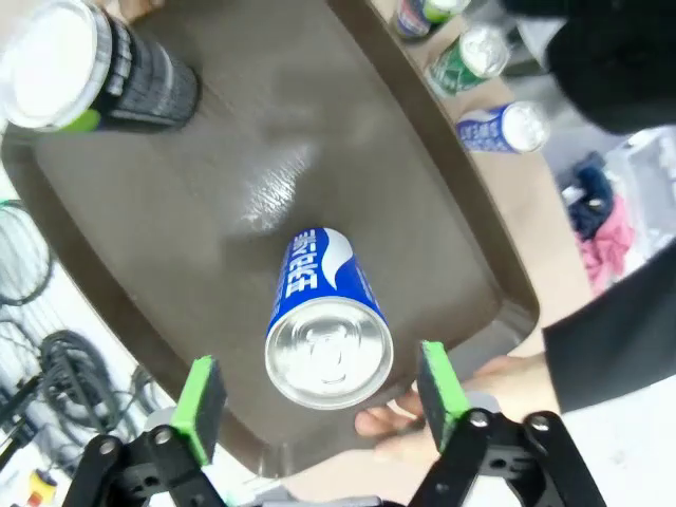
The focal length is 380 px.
[request] From this vantage point, how far off is the spot at (123, 357)?
[reply] It's about 654 mm away.
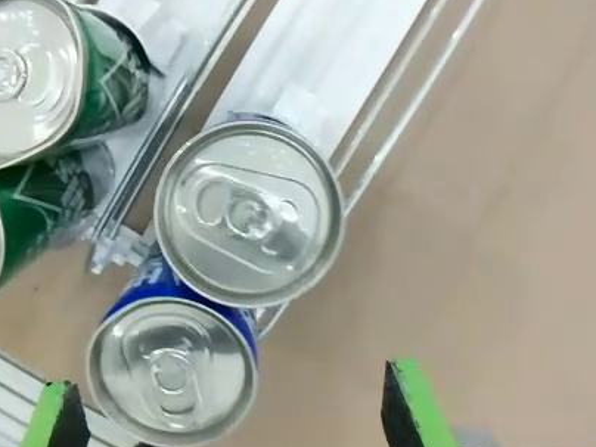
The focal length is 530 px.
[request] From this vantage point, how far off is the spot at (331, 101)?
[reply] It's about 269 mm away.
